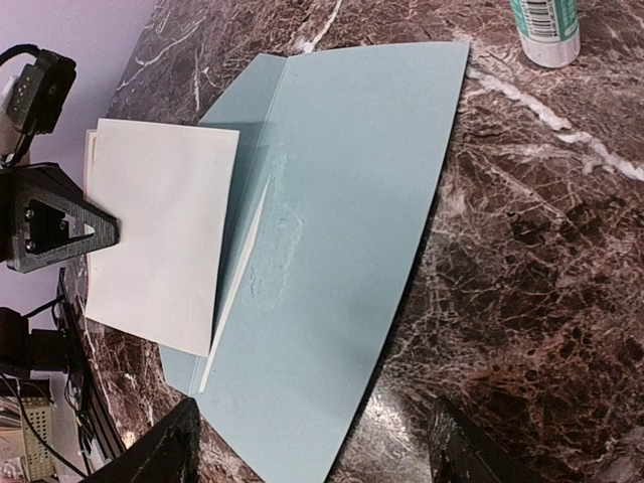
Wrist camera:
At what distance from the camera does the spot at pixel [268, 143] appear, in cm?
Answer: 18.2cm.
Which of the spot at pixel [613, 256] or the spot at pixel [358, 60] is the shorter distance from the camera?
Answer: The spot at pixel [613, 256].
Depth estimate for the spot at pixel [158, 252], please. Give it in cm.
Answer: 18.8cm.
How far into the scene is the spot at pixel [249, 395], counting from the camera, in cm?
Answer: 15.9cm.
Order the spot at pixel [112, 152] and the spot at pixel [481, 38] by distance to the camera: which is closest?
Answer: The spot at pixel [481, 38].
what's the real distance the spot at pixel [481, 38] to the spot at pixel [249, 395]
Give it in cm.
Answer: 19.4cm.
